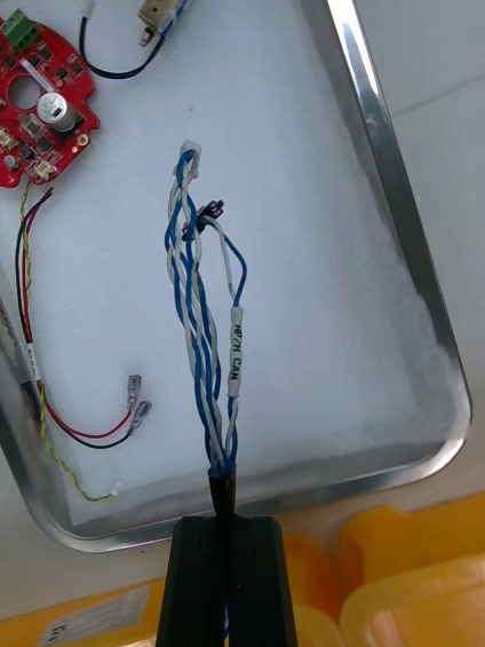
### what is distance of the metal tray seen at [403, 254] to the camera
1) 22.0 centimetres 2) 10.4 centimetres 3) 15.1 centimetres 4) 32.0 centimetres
1

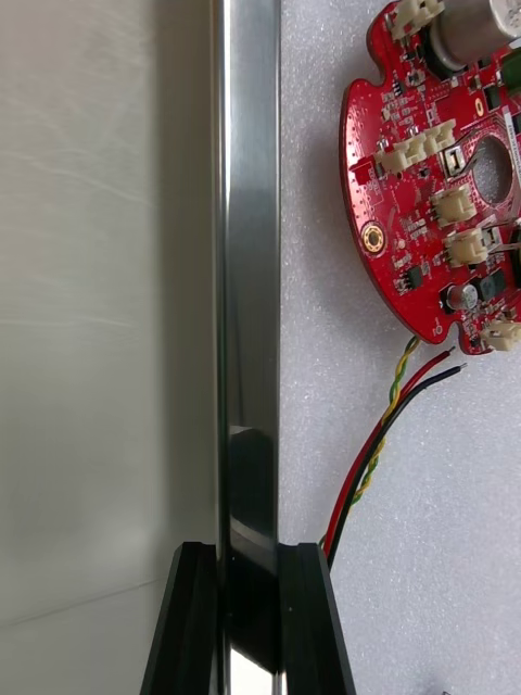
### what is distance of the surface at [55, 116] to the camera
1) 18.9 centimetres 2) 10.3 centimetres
2

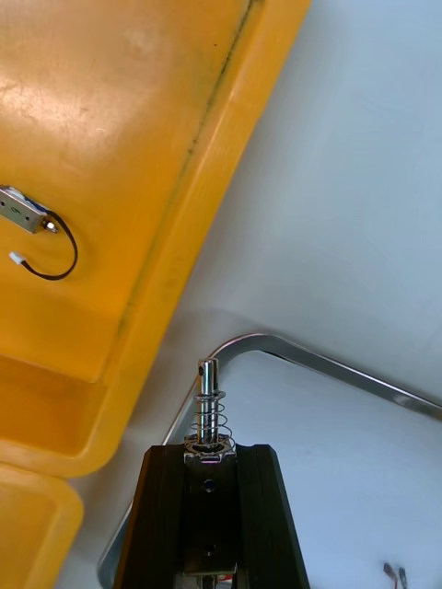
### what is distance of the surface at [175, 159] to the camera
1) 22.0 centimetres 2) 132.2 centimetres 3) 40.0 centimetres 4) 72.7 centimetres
1

